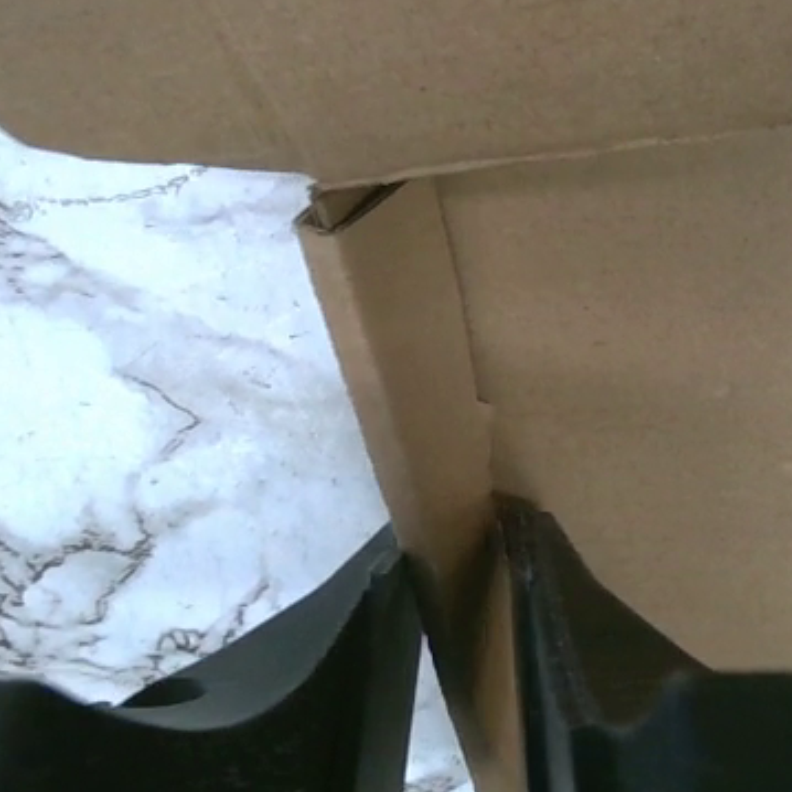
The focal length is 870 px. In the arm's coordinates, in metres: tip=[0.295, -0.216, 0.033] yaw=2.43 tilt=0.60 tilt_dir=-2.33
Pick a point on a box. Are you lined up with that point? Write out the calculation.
Box: at (755, 228)
Going straight down, the gripper lands at: (469, 529)
Error right in the picture ≈ 0.041 m
Error up in the picture ≈ 0.052 m
Picture right, in the arm's axes = (cos(yaw), sin(yaw)) = (cos(2.43), sin(2.43)) = (-0.757, 0.653)
Picture up, in the arm's axes = (-sin(yaw), cos(yaw)) = (-0.653, -0.757)
Move = error right × picture right + error up × picture up = 0.041 × (-0.757, 0.653) + 0.052 × (-0.653, -0.757) = (-0.065, -0.013) m
New position = tip + move = (0.295, -0.216) + (-0.065, -0.013) = (0.230, -0.229) m
Length of the move = √((-0.065)² + (-0.013)²) = 0.066 m
Lined up (within 0.02 m)? 0.066 ≥ 0.02, so no
